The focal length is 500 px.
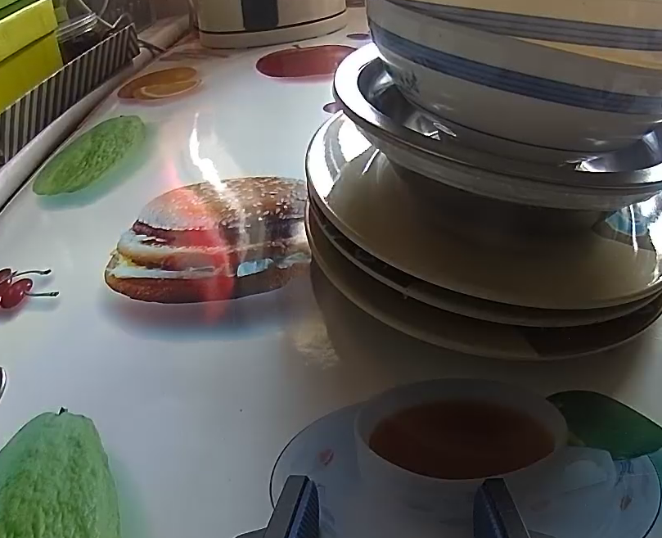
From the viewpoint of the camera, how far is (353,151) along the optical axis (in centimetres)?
17.9

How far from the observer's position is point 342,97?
0.155m

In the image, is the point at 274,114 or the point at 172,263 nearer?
the point at 172,263

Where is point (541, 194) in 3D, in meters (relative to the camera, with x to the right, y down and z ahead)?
(0.055, -0.021, 0.125)

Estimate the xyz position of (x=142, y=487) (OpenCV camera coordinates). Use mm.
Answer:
(-57, 60, 129)

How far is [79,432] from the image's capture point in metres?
0.145

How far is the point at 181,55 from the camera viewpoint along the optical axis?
0.434 m

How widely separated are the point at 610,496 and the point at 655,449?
24mm

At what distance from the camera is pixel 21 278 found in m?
0.209

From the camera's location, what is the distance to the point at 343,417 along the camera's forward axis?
0.141 meters

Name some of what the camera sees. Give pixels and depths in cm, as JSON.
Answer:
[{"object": "steel bowl", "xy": [515, 167], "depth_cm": 12.3}]

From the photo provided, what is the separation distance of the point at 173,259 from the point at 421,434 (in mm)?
125

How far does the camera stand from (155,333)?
17.4cm

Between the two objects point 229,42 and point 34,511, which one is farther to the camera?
point 229,42

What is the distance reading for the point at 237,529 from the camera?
11.8 cm

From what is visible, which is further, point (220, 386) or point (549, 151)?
point (220, 386)

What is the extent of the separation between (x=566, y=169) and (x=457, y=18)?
4.9cm

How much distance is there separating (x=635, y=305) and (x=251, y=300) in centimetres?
13.0
